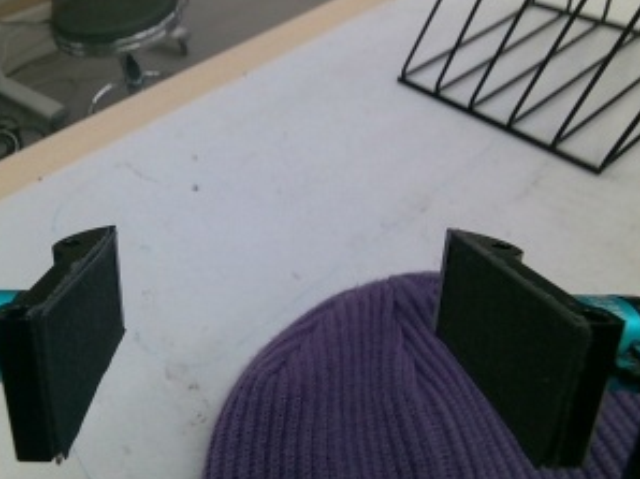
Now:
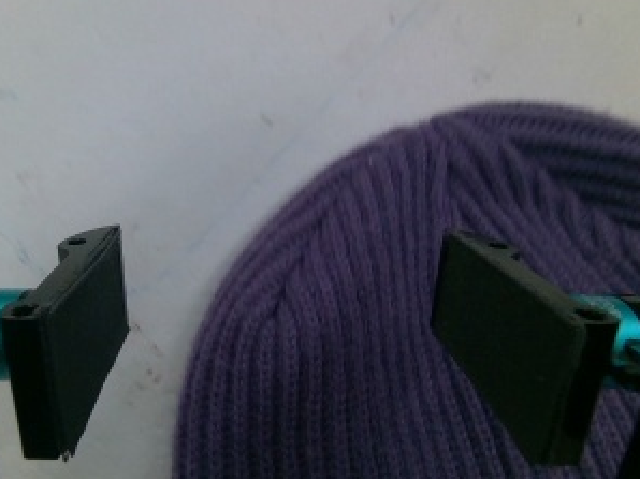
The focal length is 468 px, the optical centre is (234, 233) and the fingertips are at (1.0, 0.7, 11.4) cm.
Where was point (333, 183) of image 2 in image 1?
[325, 308]
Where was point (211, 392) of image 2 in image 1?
[234, 414]
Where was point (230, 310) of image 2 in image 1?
[253, 370]
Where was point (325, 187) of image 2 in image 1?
[319, 310]
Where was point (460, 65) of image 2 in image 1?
[424, 254]
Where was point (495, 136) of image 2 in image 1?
[425, 289]
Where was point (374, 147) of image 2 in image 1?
[352, 290]
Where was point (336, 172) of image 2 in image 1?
[327, 303]
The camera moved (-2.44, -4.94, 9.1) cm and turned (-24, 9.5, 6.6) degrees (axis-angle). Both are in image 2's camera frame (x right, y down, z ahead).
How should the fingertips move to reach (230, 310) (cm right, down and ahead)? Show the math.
Match in image 1: (253, 370)
Lens distortion: small
Without the rotation = (253, 370) rotated by (24, -9.5, -6.6) degrees = (179, 172)
Shift in y = 172 - 310 = -138 px
Pixels from centre = 172 - 233 = -61 px
Depth = (focal length × move down - pixels from centre × move ahead) / shift = (468 × (-4.94) - (-61) × 9.1) / (-138) = (-2311.92 - (-555.1)) / (-138) = -1756.82 / (-138) = 12.7 cm
Right of the camera = (x - centre x) × depth / focal length = (230 - 234) × 12.7 / 468 = -0.1 cm
Down from the camera = (y - centre y) × depth / focal length = (310 - 233) × 12.7 / 468 = 2.1 cm
Offset = (right, down, depth) - fingertips = (-0.1, 2.1, 12.7) - (1.0, 0.7, 11.4) = (-1.1, 1.4, 1.3) cm
Is that point where the fingertips would close? maybe
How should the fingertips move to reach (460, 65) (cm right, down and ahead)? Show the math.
Match in image 1: (424, 254)
Lens distortion: small
Without the rotation = (424, 254) rotated by (24, -9.5, -6.6) degrees = (339, 35)
Shift in x = 339 - 460 = -121 px
Pixels from centre = 339 - 234 = 105 px
Depth = (focal length × move right - pixels from centre × move ahead) / shift = (468 × (-2.44) - 105 × 9.1) / (-121) = (-1141.92 - 955.5) / (-121) = -2097.42 / (-121) = 17.3 cm
Right of the camera = (x - centre x) × depth / focal length = (460 - 234) × 17.3 / 468 = 8.4 cm
Down from the camera = (y - centre y) × depth / focal length = (65 - 233) × 17.3 / 468 = -6.2 cm
Offset = (right, down, depth) - fingertips = (8.4, -6.2, 17.3) - (1.0, 0.7, 11.4) = (7.4, -6.9, 5.9) cm
Is that point where the fingertips would close? no
